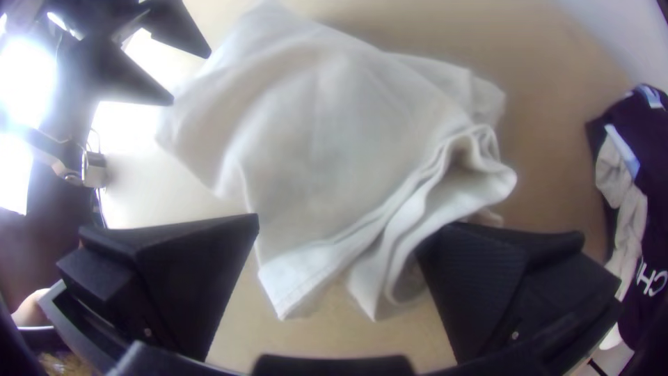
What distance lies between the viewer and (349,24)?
230 millimetres

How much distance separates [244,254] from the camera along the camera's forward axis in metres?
0.091

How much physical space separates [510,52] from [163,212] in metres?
0.471

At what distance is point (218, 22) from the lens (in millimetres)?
295

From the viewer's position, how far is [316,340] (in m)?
0.192

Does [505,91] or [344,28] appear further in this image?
[344,28]

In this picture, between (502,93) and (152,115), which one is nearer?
(502,93)

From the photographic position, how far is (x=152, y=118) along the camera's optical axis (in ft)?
1.013

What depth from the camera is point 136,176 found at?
1.000 ft

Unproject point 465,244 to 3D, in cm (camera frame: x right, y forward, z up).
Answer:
(4.1, 6.3, -2.6)

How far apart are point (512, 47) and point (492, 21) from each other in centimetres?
3.7

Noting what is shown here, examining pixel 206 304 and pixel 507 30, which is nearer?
pixel 206 304

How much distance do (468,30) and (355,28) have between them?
4.78 inches

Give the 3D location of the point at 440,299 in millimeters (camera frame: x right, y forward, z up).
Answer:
(41, 74, -54)

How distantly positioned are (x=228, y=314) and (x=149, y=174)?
0.241m

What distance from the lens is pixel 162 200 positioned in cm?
27.4

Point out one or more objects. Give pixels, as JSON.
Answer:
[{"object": "white t-shirt", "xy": [327, 133]}]

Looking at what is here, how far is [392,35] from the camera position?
21.5 cm
